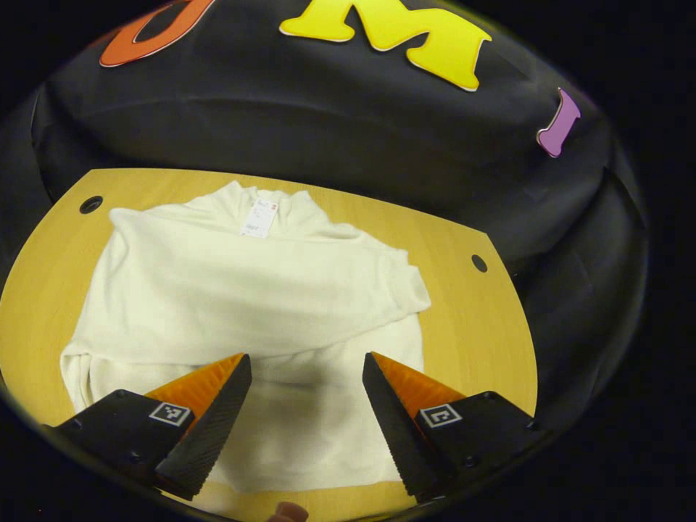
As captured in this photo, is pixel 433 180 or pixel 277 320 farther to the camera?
pixel 433 180

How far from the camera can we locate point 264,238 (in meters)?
0.325

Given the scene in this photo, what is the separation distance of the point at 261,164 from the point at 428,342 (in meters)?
0.472

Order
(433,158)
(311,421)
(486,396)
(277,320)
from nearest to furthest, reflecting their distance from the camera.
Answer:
(486,396) → (311,421) → (277,320) → (433,158)

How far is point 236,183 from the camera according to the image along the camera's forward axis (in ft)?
1.206

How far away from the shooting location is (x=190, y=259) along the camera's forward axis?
0.245 meters

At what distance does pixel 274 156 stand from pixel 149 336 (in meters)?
0.401

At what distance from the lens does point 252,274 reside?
0.277m

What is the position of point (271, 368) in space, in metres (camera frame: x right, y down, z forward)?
(-0.078, 0.131, 0.212)

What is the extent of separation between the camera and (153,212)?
11.01 inches

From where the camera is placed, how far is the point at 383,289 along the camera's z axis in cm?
35.7

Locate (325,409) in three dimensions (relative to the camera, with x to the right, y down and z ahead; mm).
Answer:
(-17, 179, 198)

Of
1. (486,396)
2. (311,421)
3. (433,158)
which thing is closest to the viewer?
(486,396)

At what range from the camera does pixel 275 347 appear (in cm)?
23.0

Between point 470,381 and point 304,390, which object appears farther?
point 470,381

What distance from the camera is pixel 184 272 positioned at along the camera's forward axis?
9.05 inches

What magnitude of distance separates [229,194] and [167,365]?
31.9cm

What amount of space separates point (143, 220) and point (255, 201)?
0.198 m

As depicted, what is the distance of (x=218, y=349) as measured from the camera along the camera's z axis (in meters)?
0.197

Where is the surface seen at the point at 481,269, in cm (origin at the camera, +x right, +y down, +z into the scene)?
(32.8, 2.0, 49.8)

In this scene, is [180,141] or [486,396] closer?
[486,396]

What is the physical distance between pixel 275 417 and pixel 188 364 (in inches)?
4.20

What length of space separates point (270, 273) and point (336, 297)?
97 millimetres
